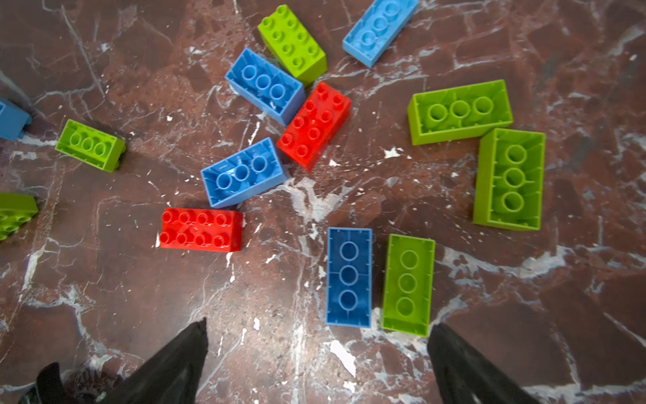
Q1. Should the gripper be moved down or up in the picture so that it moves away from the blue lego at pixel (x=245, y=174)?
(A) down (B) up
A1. (A)

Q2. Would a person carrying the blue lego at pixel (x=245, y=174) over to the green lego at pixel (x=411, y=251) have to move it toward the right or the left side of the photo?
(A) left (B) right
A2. (B)

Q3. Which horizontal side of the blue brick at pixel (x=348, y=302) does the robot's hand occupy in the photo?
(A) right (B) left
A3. (B)

